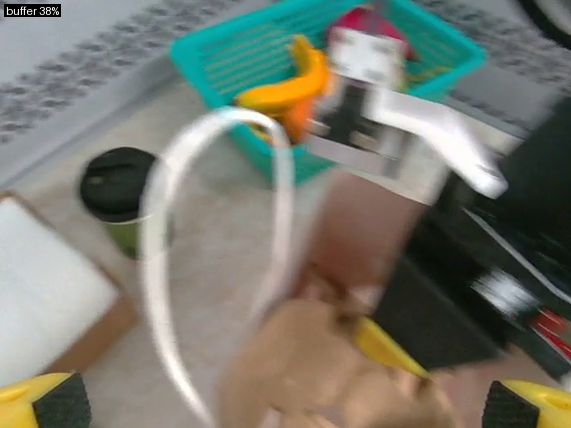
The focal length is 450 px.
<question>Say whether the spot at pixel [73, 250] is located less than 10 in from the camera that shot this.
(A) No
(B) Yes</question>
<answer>A</answer>
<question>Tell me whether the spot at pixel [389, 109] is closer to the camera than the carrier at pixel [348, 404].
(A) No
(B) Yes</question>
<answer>B</answer>
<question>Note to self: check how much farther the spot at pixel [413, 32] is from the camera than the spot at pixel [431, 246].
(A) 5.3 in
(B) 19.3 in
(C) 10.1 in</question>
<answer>B</answer>
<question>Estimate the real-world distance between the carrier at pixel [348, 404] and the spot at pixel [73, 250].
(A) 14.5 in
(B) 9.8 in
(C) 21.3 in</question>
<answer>A</answer>
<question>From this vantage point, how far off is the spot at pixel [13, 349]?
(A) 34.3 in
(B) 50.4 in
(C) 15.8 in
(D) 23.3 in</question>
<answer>C</answer>
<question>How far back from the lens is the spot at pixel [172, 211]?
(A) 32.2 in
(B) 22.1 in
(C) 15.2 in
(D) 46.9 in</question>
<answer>B</answer>
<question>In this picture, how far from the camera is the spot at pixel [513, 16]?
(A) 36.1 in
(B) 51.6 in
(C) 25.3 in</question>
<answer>C</answer>
